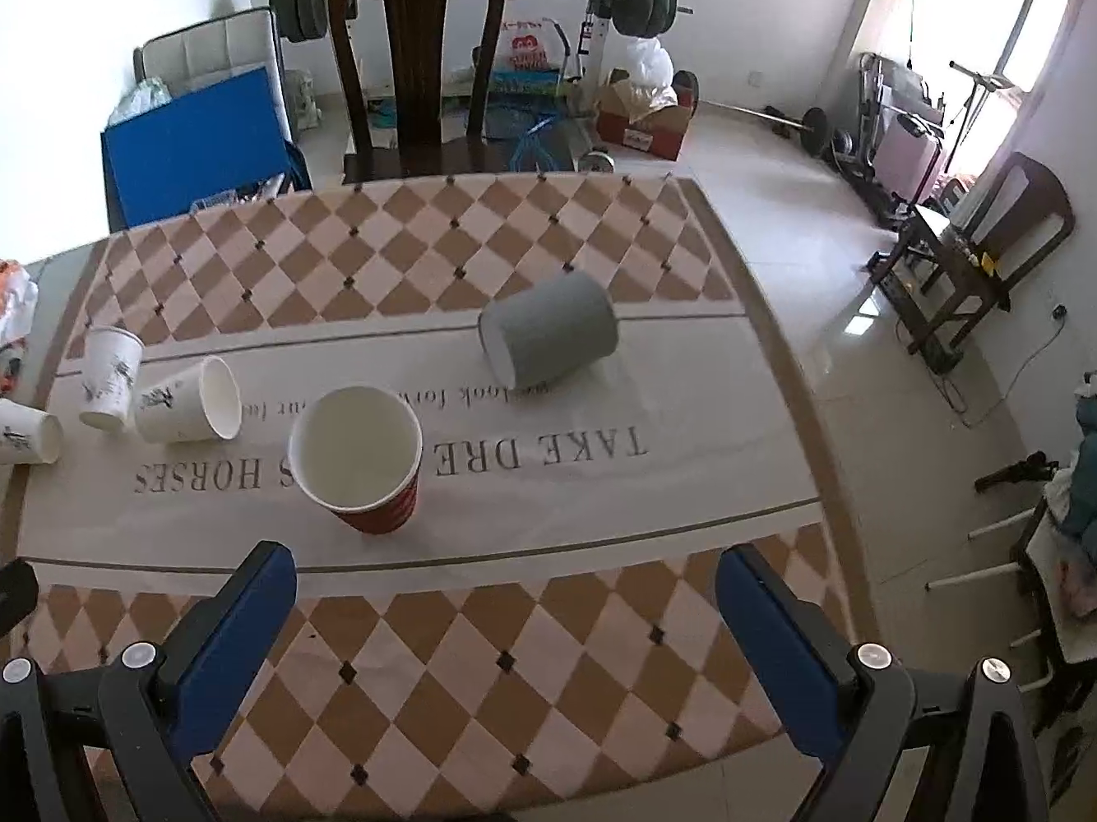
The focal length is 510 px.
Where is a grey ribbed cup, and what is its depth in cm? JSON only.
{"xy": [556, 327], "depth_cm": 41.6}
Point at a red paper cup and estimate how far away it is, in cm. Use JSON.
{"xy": [354, 445], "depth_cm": 33.7}
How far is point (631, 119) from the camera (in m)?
1.836
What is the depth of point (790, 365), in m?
0.510
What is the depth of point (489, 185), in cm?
62.3
